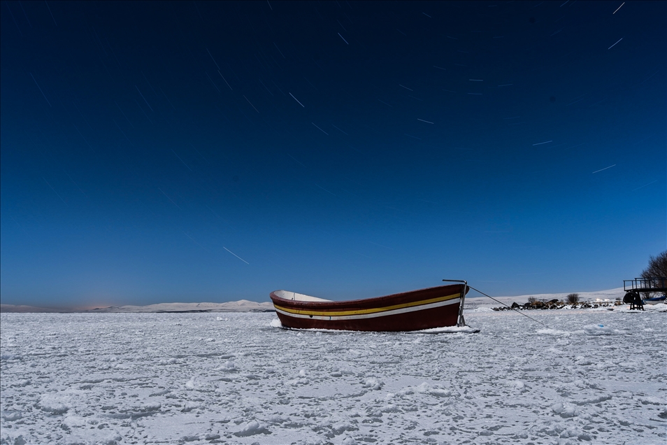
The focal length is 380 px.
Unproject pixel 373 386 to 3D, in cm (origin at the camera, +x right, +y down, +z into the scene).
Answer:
(63, 257, 593)

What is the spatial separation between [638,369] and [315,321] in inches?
490

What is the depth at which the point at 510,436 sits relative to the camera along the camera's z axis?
12.4 ft

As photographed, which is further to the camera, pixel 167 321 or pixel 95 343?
pixel 167 321

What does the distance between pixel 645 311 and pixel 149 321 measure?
139ft

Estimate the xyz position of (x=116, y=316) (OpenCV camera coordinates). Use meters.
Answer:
(-29.44, 12.75, 51.25)

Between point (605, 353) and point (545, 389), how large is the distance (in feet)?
15.3

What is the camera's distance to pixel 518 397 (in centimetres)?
517

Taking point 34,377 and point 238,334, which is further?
point 238,334

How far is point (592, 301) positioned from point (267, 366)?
212ft

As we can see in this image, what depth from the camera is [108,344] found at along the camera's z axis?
505 inches

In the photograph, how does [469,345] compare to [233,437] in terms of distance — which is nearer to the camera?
[233,437]

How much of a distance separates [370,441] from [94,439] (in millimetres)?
2839

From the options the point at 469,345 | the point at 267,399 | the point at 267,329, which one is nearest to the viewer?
the point at 267,399

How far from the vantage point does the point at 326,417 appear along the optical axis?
4453mm

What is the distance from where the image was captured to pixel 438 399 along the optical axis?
5.19m

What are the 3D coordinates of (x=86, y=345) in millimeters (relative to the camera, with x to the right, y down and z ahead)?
(-8251, 4096, 12617)

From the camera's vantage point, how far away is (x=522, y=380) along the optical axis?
6.23 metres

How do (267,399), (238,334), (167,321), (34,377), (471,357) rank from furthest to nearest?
(167,321)
(238,334)
(471,357)
(34,377)
(267,399)

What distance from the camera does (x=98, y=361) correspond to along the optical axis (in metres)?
8.99

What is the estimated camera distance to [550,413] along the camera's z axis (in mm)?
4477

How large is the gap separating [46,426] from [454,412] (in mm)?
4789

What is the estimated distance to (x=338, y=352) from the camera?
32.3ft
